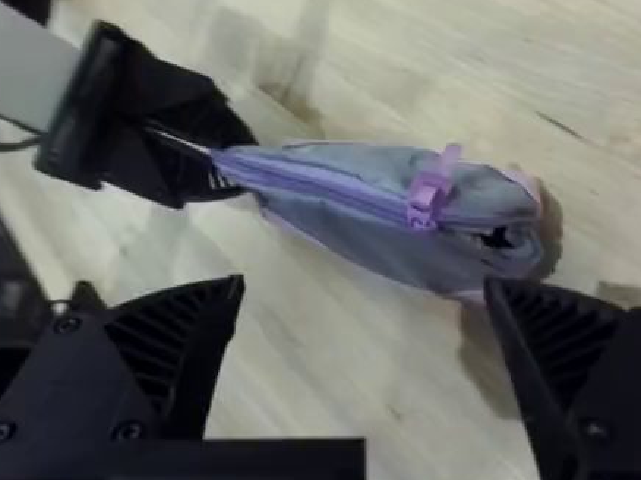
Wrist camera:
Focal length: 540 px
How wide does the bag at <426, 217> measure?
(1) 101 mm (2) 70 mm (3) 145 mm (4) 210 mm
2
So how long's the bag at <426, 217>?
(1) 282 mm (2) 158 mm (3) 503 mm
2
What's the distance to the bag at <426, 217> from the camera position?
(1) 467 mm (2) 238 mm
2
